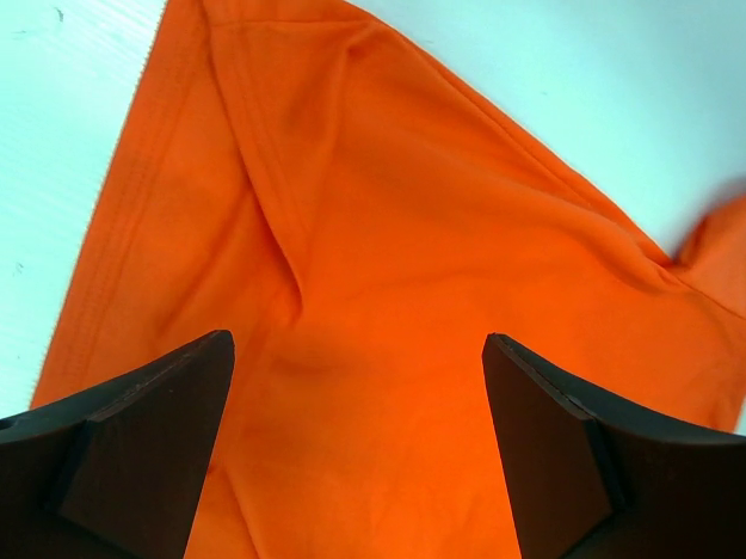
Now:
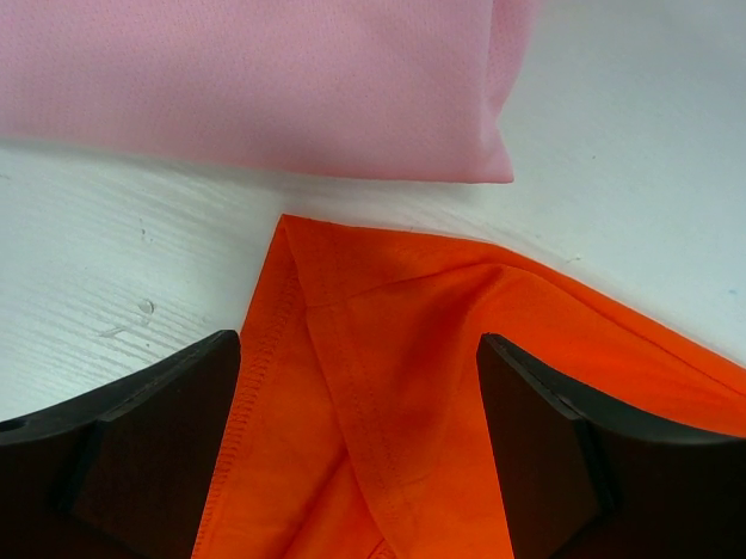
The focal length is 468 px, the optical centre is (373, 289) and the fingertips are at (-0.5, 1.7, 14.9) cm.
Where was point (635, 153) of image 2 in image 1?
out of view
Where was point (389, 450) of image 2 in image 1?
[284, 178]
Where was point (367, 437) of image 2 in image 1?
[264, 167]
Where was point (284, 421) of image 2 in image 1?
[189, 151]
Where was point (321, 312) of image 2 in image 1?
[223, 31]
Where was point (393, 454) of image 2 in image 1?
[287, 181]
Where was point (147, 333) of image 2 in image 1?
[56, 42]
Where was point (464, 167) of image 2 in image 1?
out of view
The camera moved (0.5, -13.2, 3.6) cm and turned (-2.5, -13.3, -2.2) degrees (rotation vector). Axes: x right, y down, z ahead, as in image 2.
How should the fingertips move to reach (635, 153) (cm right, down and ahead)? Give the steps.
Same point in image 1: out of view, so can't triangulate
Estimated depth ≈ 19.0 cm
Right of the camera ≈ 10.8 cm
Down from the camera ≈ -5.6 cm
From the fingertips = (right, down, depth) − fingertips = (10.8, -5.6, 19.0) − (-0.5, 1.7, 14.9) = (11.3, -7.3, 4.1) cm
If I closed now, would that point be between the fingertips? no
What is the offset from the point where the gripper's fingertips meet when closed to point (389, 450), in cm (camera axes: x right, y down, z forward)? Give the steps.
Same point in image 1: (284, 178)
Lens distortion: small
Without the rotation = (284, 178) rotated by (2.5, 13.3, 2.2) degrees = (398, 157)
Parallax in y = 157 − 450 = -293 px
Pixels from centre = 157 − 289 = -132 px
Depth = (focal length × move down − pixels from centre × move ahead) / parallax = (468 × (-13.2) − (-132) × 3.6) / (-293) = (-6177.6 − (-475.2)) / (-293) = -5702.4 / (-293) = 19.5 cm
Right of the camera = (x − centre x) × depth / focal length = (389 − 373) × 19.5 / 468 = 0.7 cm
Down from the camera = (y − centre y) × depth / focal length = (450 − 289) × 19.5 / 468 = 6.7 cm
From the fingertips = (right, down, depth) − fingertips = (0.7, 6.7, 19.5) − (-0.5, 1.7, 14.9) = (1.2, 5.0, 4.6) cm
If I closed now, would that point be between the fingertips? no
